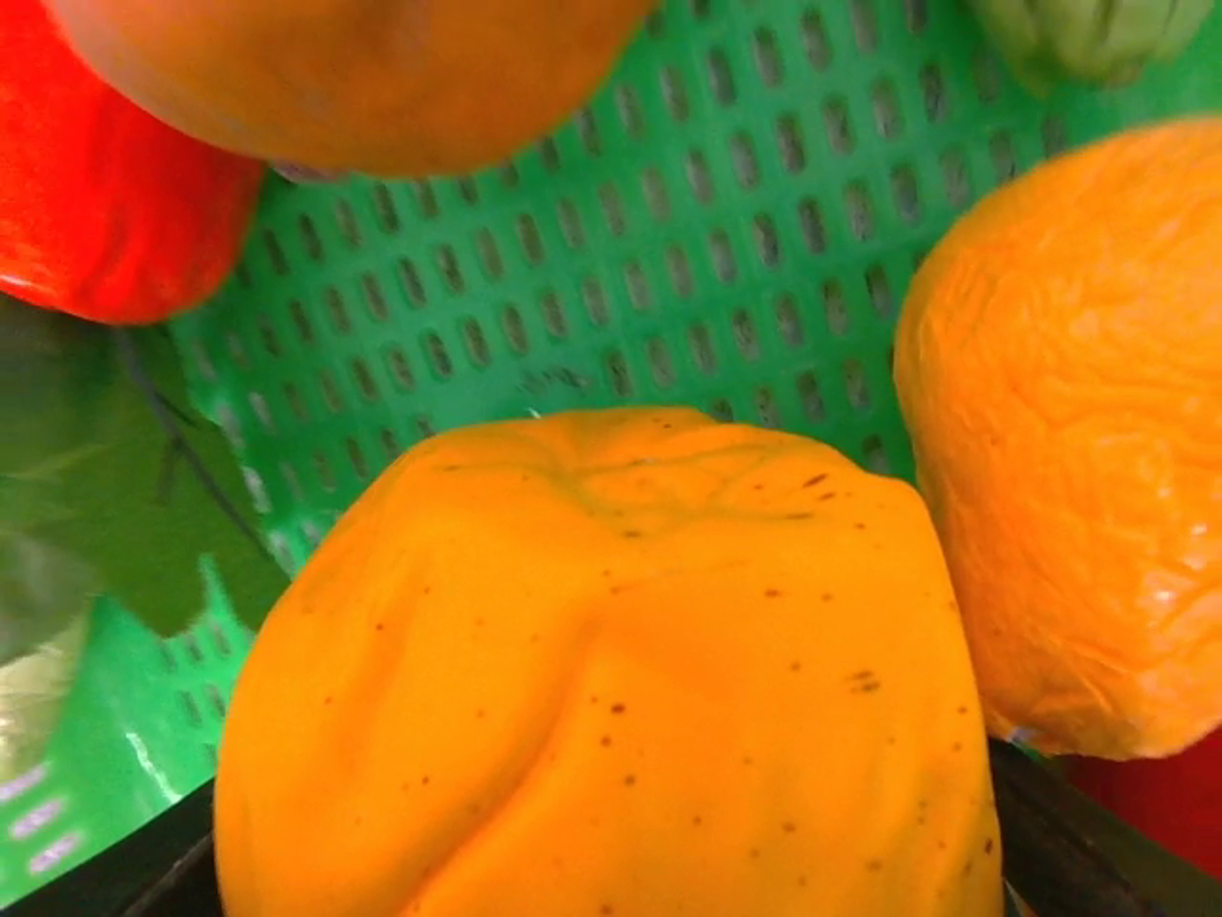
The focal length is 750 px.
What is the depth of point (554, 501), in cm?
7.3
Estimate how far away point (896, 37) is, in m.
0.098
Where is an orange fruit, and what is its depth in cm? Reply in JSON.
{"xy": [1058, 344], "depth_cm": 7.5}
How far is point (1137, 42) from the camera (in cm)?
7.4
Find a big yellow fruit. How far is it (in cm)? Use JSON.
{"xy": [631, 663], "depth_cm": 6.1}
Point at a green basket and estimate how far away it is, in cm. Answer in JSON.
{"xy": [711, 243], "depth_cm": 10.8}
